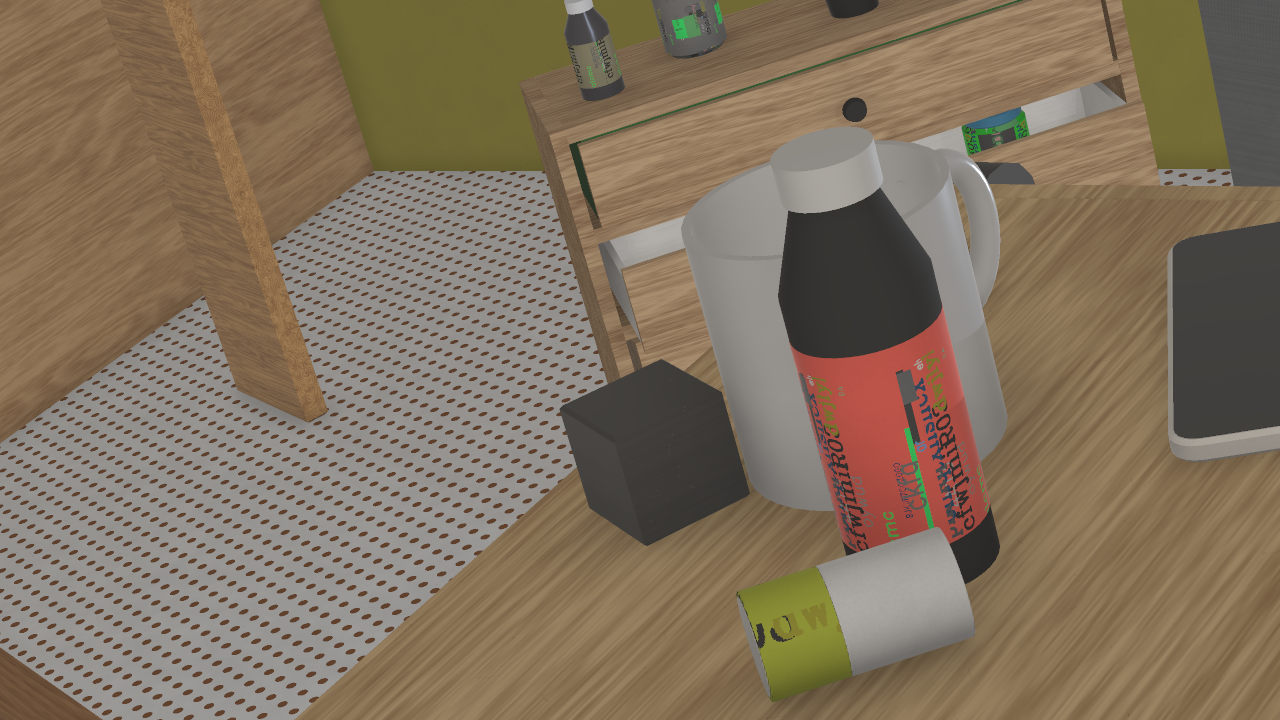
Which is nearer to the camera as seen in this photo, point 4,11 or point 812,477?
point 812,477

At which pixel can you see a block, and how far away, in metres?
(655,451), 0.957 metres

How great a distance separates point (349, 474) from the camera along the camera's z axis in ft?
13.66

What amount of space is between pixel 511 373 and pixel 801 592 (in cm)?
349.0

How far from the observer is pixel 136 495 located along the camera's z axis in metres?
4.29

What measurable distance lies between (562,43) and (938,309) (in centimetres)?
405.7

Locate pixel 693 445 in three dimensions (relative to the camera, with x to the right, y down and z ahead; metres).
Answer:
(0.017, 0.027, 0.963)

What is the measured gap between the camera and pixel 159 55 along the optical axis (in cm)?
418.6

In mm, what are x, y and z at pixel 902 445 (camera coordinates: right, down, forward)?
(76, 25, 870)

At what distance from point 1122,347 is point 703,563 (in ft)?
0.55

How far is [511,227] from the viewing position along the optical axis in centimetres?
485.1

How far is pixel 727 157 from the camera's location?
10.940 feet

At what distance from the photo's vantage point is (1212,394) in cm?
94.1

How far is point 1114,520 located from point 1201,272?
0.15 meters

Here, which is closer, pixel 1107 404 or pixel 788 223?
pixel 788 223

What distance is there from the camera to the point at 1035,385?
39.24 inches

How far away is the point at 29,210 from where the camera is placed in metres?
4.62

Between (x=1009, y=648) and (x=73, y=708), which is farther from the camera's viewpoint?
(x=73, y=708)
